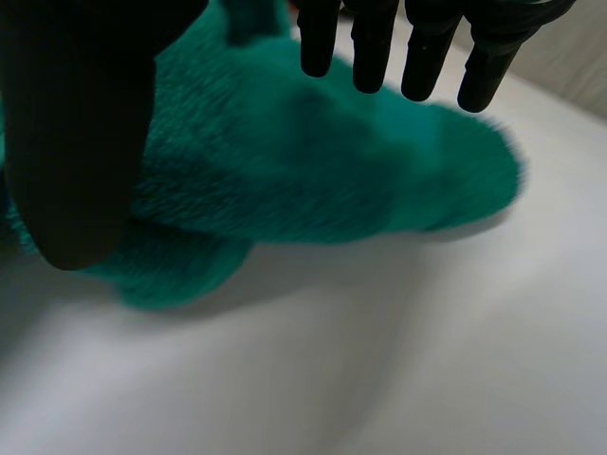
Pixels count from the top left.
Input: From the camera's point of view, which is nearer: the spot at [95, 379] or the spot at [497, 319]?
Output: spot at [95, 379]
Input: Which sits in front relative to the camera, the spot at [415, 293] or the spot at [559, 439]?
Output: spot at [559, 439]
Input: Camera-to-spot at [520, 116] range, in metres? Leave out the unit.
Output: 0.403
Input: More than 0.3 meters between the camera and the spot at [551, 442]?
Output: No.
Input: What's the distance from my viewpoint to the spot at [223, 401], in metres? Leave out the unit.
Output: 0.118
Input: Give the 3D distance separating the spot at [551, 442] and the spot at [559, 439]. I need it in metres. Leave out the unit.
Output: 0.004
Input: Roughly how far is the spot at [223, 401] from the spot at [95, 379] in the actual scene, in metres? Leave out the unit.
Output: 0.042
